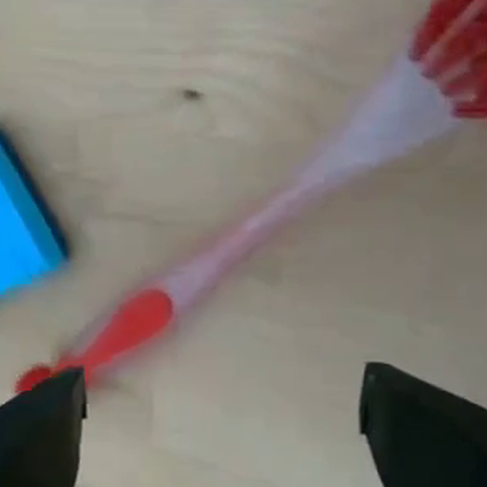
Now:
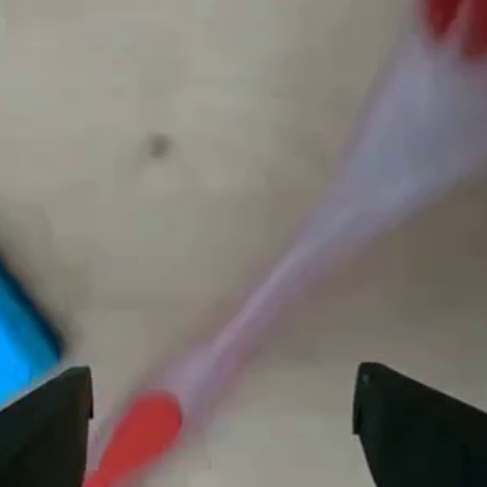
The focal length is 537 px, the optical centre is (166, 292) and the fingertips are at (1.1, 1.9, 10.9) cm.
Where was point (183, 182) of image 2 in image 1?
[204, 124]
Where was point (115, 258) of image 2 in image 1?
[133, 179]
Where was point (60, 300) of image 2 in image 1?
[73, 210]
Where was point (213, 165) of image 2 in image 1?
[231, 113]
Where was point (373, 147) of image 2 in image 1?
[359, 120]
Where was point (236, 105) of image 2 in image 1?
[261, 70]
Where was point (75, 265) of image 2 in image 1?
[94, 181]
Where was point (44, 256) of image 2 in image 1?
[66, 171]
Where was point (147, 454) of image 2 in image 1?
[135, 342]
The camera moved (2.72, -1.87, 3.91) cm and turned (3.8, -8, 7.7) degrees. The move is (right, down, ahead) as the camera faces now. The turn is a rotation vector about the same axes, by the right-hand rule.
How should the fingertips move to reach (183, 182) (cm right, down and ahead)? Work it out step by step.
Match in image 1: (204, 124)
Lens distortion: small
Without the rotation = (204, 124) rotated by (-3.8, 8, -7.7) degrees = (258, 151)
Disparity in x = 258 - 183 = 75 px
Pixels from centre = 258 - 166 = 92 px
Depth = (focal length * move right - pixels from centre * move ahead) / disparity = (537 * 2.72 - 92 * 3.91) / 75 = (1460.64 - 359.72) / 75 = 1100.92 / 75 = 14.7 cm
Right of the camera = (x - centre x) * depth / focal length = (183 - 166) * 14.7 / 537 = 0.5 cm
Down from the camera = (y - centre y) * depth / focal length = (182 - 292) * 14.7 / 537 = -3.0 cm
Offset = (right, down, depth) - fingertips = (0.5, -3.0, 14.7) - (1.1, 1.9, 10.9) = (-0.6, -4.9, 3.8) cm
Between the fingers? no
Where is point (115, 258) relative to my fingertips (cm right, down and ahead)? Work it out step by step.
Match in image 1: (133, 179)
Lens distortion: small
Without the rotation = (133, 179) rotated by (-3.8, 8, -7.7) degrees = (196, 216)
Disparity in x = 196 - 115 = 81 px
Pixels from centre = 196 - 166 = 30 px
Depth = (focal length * move right - pixels from centre * move ahead) / disparity = (537 * 2.72 - 30 * 3.91) / 81 = (1460.64 - 117.3) / 81 = 1343.34 / 81 = 16.6 cm
Right of the camera = (x - centre x) * depth / focal length = (115 - 166) * 16.6 / 537 = -1.6 cm
Down from the camera = (y - centre y) * depth / focal length = (258 - 292) * 16.6 / 537 = -1.1 cm
Offset = (right, down, depth) - fingertips = (-1.6, -1.1, 16.6) - (1.1, 1.9, 10.9) = (-2.7, -3.0, 5.7) cm
Between the fingers? no
